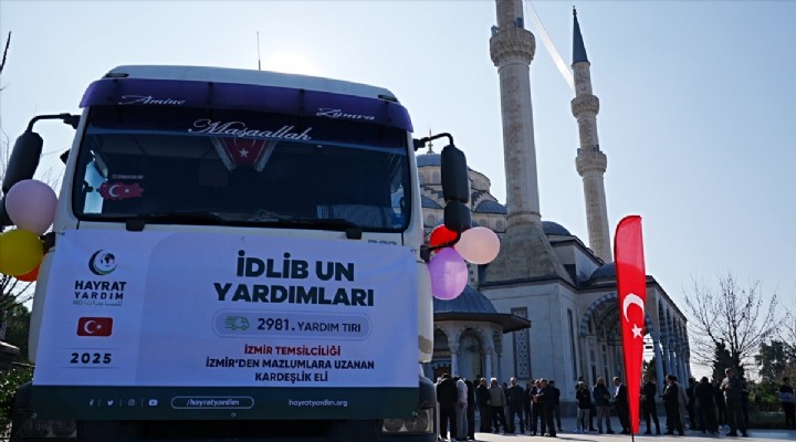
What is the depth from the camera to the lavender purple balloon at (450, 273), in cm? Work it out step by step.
Opposite edges: (448, 247), (448, 300)
Real size parallel to the image plane: about 40.0 cm
Size in the image = 300 - 247 = 53 px
Focal length: about 660 px
Depth = focal length * real size / size in the image = 660 * 40.0 / 53 = 498.1 cm
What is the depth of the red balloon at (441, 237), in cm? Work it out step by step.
Opposite edges: (429, 236), (457, 236)
Real size parallel to the image plane: about 22.8 cm
Size in the image = 457 - 429 = 28 px
Depth = focal length * real size / size in the image = 660 * 22.8 / 28 = 537.4 cm
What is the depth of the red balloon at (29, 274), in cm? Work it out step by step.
Opposite edges: (15, 278), (42, 263)
Real size parallel to the image plane: about 22.0 cm
Size in the image = sqrt((42 - 15)^2 + (278 - 263)^2) = 31 px
Depth = focal length * real size / size in the image = 660 * 22.0 / 31 = 468.4 cm
